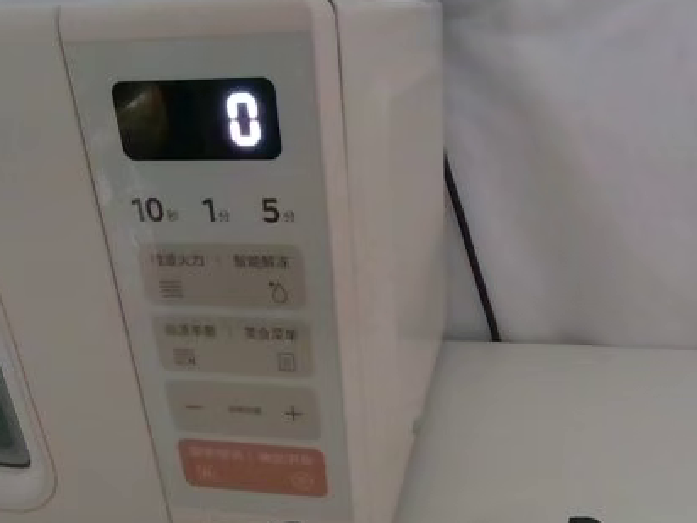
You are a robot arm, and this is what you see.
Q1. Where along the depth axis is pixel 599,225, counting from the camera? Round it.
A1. Pixel 599,225 sits about 0.48 m away.

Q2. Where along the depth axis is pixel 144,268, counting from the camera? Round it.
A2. Pixel 144,268 sits about 0.23 m away.

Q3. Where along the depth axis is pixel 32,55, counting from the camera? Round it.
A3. Pixel 32,55 sits about 0.22 m away.

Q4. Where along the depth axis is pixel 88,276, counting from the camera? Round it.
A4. Pixel 88,276 sits about 0.24 m away.

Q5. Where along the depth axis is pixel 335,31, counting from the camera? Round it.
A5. Pixel 335,31 sits about 0.20 m away.

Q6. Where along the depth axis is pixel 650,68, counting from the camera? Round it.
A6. Pixel 650,68 sits about 0.43 m away.

